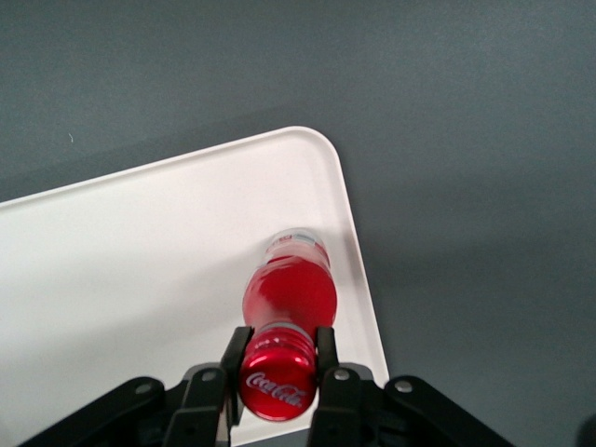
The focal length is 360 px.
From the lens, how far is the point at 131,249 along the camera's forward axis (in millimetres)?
300

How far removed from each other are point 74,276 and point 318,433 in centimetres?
30.0

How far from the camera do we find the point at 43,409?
0.325 meters

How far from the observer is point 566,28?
286 millimetres

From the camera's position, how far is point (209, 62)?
27.7 centimetres

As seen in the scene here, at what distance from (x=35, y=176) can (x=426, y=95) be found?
0.323 m

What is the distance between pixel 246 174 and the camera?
0.293 meters

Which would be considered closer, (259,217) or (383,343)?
(259,217)

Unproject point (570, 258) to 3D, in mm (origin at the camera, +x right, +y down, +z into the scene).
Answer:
(246, 32, 326)

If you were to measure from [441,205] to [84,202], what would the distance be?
0.983 feet

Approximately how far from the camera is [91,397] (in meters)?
0.325

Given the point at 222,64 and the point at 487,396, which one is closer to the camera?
the point at 222,64

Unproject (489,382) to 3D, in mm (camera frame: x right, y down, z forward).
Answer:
(183, 155, 347)

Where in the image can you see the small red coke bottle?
(289, 297)

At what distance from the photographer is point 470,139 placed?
0.299 m

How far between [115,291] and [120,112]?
14.9 centimetres

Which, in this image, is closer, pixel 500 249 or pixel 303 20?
pixel 303 20

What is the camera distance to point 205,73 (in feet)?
0.914
